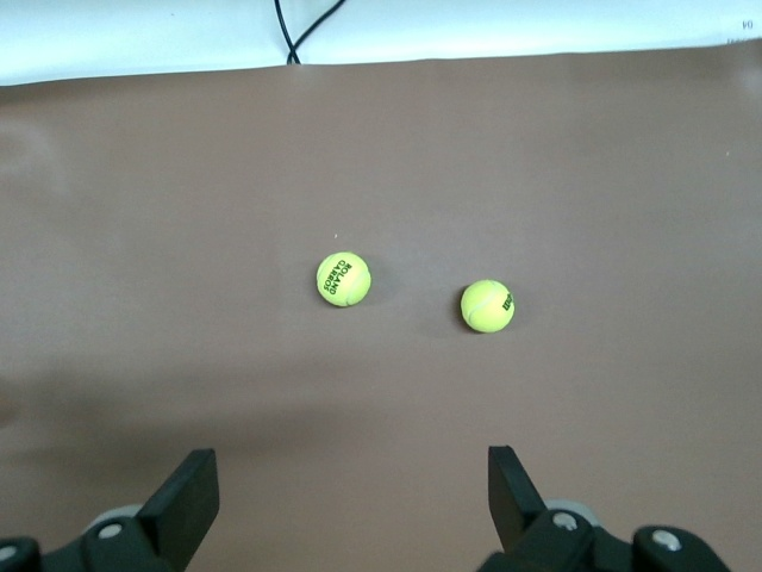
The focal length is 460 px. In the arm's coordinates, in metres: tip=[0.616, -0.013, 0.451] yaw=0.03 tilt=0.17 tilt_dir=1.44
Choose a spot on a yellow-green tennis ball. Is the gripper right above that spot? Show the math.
Yellow-green tennis ball: pixel (342, 273)
Spot straight below the gripper: (363, 351)
Offset right in the image ≈ -0.025 m
Offset up in the image ≈ 0.101 m
Image right, in the arm's axes = (cos(yaw), sin(yaw)) = (cos(0.03), sin(0.03)) = (1.000, 0.030)
Image up, in the arm's axes = (-sin(yaw), cos(yaw)) = (-0.030, 1.000)
Move = offset right * image right + offset up * image up = -0.025 * (1.000, 0.030) + 0.101 * (-0.030, 1.000) = (-0.028, 0.100) m
Goal = tip + move = (0.616, -0.013) + (-0.028, 0.100) = (0.588, 0.087) m
Length of the move = sqrt((-0.028)^2 + 0.100^2) = 0.104 m
Lined up (within 0.02 m)? 0.104 >= 0.02, so no
